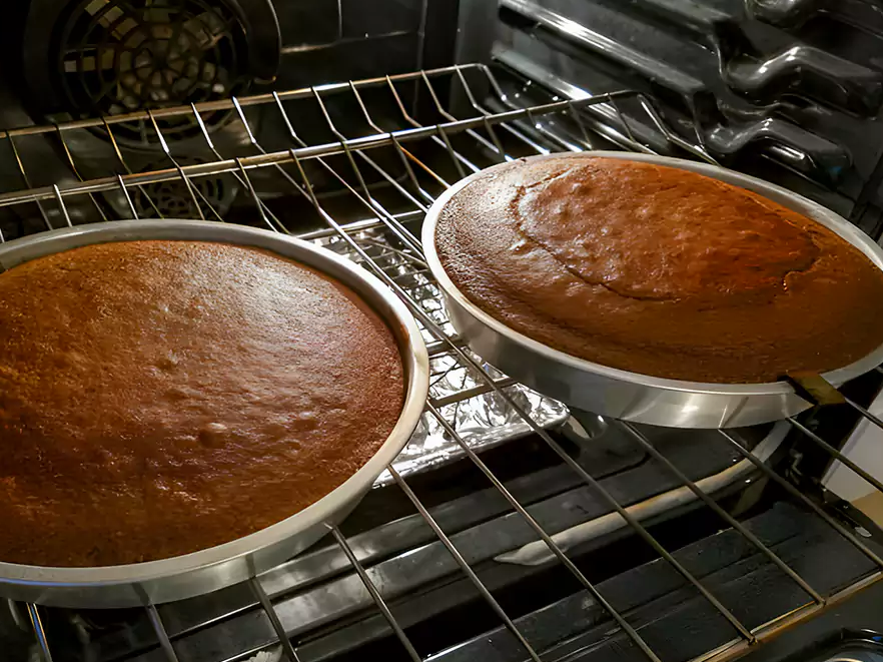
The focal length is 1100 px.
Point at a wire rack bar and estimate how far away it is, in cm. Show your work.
Position in the image: (520, 412)
Edge pixels: (292, 150), (751, 640)
Size in pixels = sqrt((751 - 292)**2 + (640 - 150)**2) = 671 px
Real size ~ 29.6 cm
Depth = focal length * real size / size in pixels = 1100 * 29.6 / 671 = 48.5 cm
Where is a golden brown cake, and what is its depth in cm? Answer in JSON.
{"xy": [123, 404], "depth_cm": 43.0}
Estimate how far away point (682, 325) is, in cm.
48.9
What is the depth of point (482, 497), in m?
0.559
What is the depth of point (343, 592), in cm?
51.0
